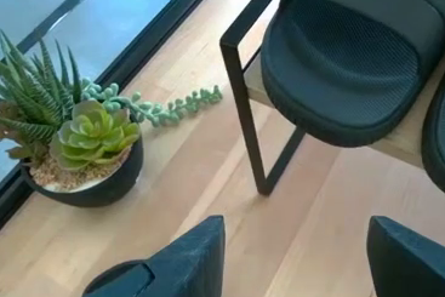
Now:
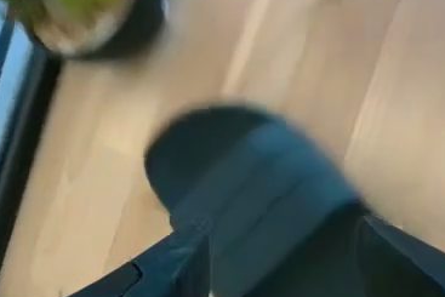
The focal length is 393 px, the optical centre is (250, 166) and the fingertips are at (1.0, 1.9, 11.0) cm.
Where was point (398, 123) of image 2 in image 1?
out of view
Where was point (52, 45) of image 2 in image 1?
[41, 181]
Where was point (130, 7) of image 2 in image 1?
[113, 173]
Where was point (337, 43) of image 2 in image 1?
[259, 236]
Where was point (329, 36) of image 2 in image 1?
[253, 231]
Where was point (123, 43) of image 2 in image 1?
[100, 196]
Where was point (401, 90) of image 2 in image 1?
[300, 280]
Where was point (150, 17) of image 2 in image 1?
[125, 183]
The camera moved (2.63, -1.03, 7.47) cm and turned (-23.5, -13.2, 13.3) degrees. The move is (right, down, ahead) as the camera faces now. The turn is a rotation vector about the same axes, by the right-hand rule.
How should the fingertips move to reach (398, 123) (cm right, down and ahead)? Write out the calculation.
Same point in image 1: out of view, so can't triangulate
Depth by eye: about 22.7 cm
Right of the camera = (x - centre x) * depth / focal length = (398 - 250) * 22.7 / 393 = 8.5 cm
Down from the camera = (y - centre y) * depth / focal length = (123 - 166) * 22.7 / 393 = -2.5 cm
From the fingertips = (right, down, depth) - fingertips = (8.5, -2.5, 22.7) - (1.0, 1.9, 11.0) = (7.5, -4.4, 11.7) cm
Would closing now pinch that exact spot? no
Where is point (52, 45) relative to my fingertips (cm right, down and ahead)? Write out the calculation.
Same point in image 1: (41, 181)
Lens distortion: small
Without the rotation = (41, 181) rotated by (23.5, 13.2, -13.3) degrees = (130, 57)
Parallax in x = 130 - 52 = 78 px
Pixels from centre = 130 - 250 = -120 px
Depth = (focal length * move right - pixels from centre * move ahead) / parallax = (393 * 2.63 - (-120) * 7.47) / 78 = (1033.59 - (-896.4)) / 78 = 1929.99 / 78 = 24.7 cm
Right of the camera: about -12.6 cm
Down from the camera: about -7.7 cm
From the fingertips = (right, down, depth) - fingertips = (-12.6, -7.7, 24.7) - (1.0, 1.9, 11.0) = (-13.6, -9.6, 13.7) cm
Would closing now pinch that exact spot? no
